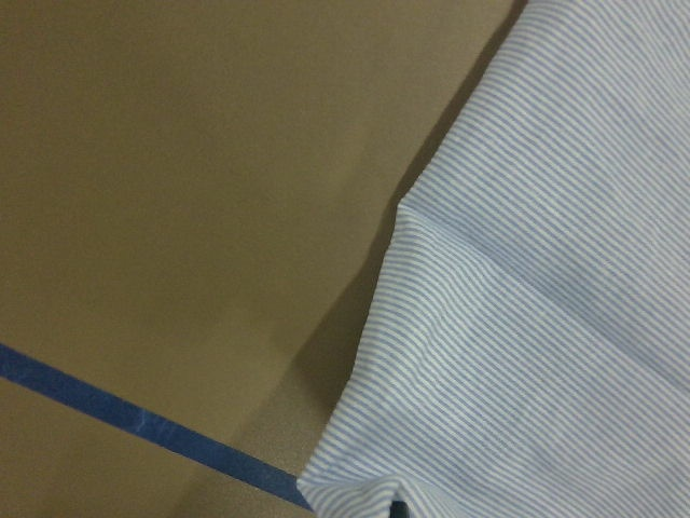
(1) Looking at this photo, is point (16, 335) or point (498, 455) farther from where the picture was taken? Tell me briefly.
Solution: Point (498, 455), it's more distant.
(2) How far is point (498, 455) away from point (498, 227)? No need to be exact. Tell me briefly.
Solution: Roughly 8 centimetres.
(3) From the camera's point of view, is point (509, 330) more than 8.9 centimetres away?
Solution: Yes
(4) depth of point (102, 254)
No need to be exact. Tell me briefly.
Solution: Depth: 16 centimetres.
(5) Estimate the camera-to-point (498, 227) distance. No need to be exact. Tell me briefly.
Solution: I'd say 18 centimetres.
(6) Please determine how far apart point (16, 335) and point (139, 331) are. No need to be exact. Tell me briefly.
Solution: Approximately 4 centimetres.
